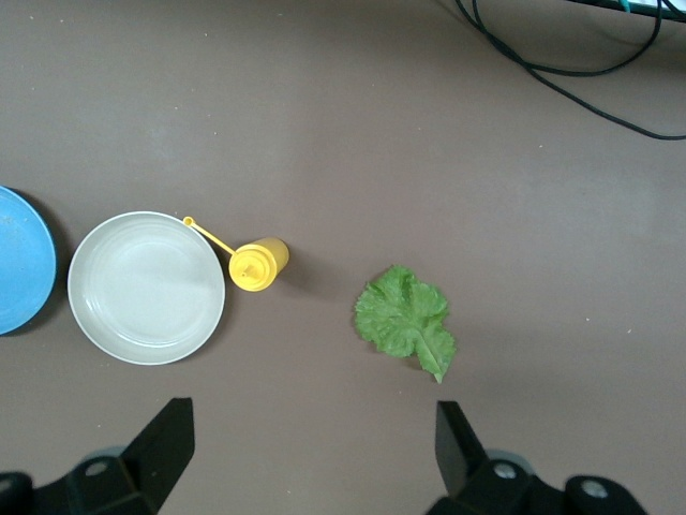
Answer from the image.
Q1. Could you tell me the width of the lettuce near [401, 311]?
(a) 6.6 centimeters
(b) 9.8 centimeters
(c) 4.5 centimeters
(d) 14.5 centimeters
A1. d

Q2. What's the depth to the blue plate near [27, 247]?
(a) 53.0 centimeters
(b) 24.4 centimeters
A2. a

